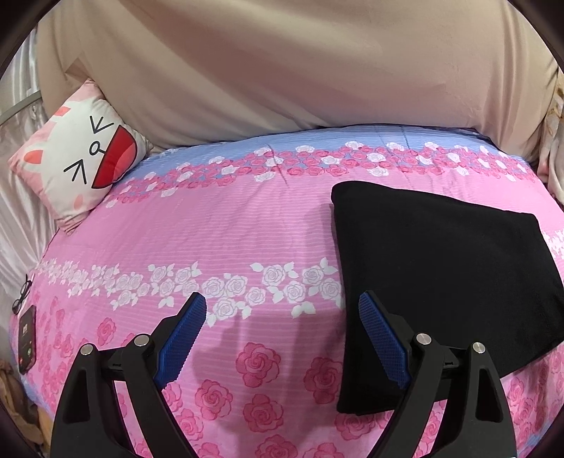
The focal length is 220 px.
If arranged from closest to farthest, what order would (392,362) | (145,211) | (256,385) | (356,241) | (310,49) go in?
(392,362) < (256,385) < (356,241) < (310,49) < (145,211)

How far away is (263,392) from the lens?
5.34 inches

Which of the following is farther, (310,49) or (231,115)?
(231,115)

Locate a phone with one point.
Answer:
(27, 338)

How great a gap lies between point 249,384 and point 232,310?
0.07 meters

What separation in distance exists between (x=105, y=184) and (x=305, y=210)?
54.4 cm

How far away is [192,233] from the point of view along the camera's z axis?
280mm

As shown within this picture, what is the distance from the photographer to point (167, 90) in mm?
365

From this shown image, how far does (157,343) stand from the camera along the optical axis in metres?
0.07

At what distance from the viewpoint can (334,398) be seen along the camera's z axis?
12.5cm

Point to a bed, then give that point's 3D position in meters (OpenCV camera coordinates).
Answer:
(247, 229), at (-0.045, -0.009, 0.268)

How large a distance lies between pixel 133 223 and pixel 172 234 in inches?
4.74

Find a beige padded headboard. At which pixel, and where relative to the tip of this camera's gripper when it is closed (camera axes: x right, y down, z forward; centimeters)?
[282, 70], offset (-0.1, -33.8, 18.5)

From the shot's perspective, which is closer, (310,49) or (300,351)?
(300,351)

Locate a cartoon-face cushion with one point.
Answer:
[81,159]

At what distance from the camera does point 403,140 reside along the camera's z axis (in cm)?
39.7

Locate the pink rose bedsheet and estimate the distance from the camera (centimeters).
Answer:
(219, 240), 26.2 centimeters

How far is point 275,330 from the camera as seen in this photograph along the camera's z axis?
173 millimetres

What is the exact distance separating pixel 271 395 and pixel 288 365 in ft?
0.10

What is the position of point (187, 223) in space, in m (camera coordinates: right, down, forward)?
(-0.140, -0.020, 0.297)

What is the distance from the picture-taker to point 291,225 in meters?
0.26

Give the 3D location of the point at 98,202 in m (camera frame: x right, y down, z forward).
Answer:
(-0.505, -0.095, 0.434)
